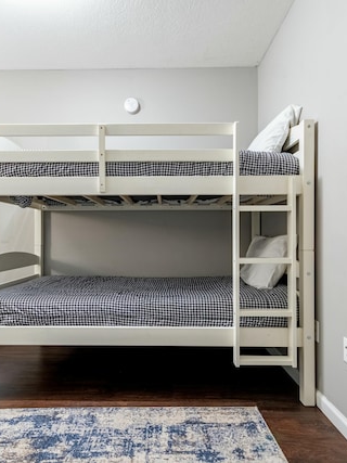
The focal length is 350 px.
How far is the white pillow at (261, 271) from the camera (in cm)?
195.4
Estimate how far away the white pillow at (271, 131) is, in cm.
192.2
